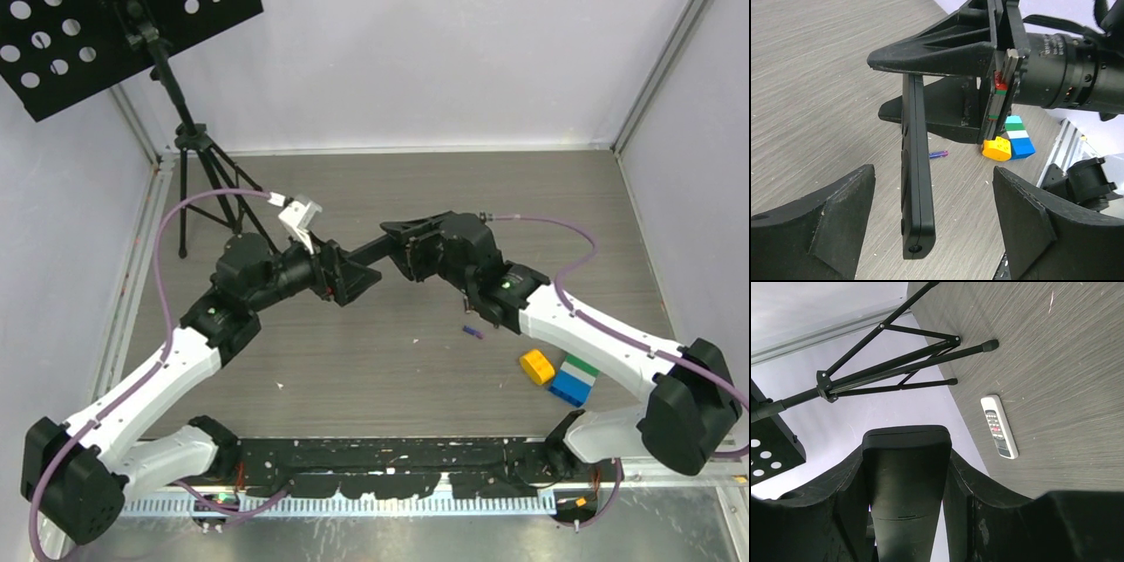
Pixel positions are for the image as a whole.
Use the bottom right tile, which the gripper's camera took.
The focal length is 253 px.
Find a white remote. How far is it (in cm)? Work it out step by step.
Position in the image: (999, 425)
Endpoints: (988, 395), (1010, 459)
Span in the image = sqrt((1010 - 988)**2 + (459 - 395)**2) = 68 px
Real span ~ 13.6 cm
Distance from the camera = focal length * real span / span in the image = 253 * 13.6 / 68 = 50.6 cm
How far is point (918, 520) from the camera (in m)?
0.140
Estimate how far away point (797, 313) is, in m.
0.674
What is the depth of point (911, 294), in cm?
71.5
